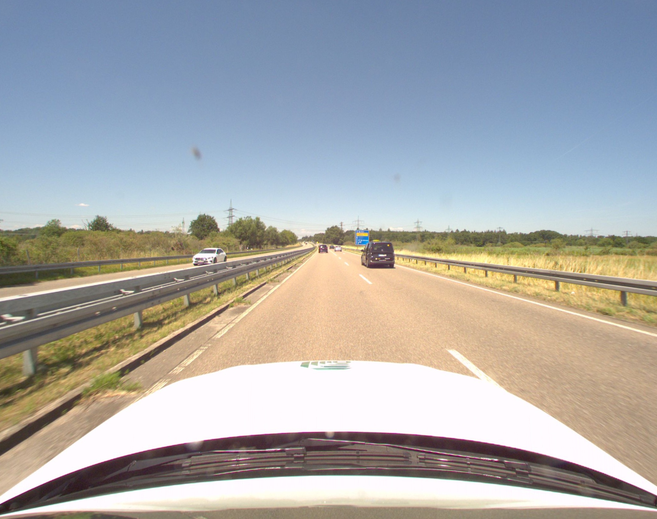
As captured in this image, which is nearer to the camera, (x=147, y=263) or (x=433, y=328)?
(x=433, y=328)

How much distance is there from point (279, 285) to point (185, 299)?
177 inches

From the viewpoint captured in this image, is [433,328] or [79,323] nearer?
[79,323]

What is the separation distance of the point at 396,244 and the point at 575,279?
11.6 m

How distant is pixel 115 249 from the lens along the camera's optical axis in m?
32.2

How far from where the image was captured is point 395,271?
57.6 feet

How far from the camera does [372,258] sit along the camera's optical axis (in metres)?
19.6

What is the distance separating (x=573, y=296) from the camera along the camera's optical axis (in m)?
8.30

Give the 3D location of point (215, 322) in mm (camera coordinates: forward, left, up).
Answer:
(6222, 2274, -1235)

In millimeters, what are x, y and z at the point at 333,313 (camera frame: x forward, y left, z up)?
(6867, -107, -1161)

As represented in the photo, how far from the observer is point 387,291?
400 inches

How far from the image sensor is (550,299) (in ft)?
27.7

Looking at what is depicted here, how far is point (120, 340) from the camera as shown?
4.63 metres

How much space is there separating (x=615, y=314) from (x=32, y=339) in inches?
382

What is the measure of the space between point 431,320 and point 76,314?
5776mm

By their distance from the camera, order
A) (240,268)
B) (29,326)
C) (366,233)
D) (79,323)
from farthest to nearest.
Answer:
1. (366,233)
2. (240,268)
3. (79,323)
4. (29,326)

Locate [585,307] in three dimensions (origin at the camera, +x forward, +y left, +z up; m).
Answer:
(7.39, -5.94, -1.07)

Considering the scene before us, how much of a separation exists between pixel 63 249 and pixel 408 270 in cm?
3540

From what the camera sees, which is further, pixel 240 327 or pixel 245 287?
pixel 245 287

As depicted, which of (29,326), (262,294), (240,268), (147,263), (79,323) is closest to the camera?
(29,326)

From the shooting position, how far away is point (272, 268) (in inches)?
747

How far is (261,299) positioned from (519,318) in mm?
6257

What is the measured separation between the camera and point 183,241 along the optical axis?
175ft
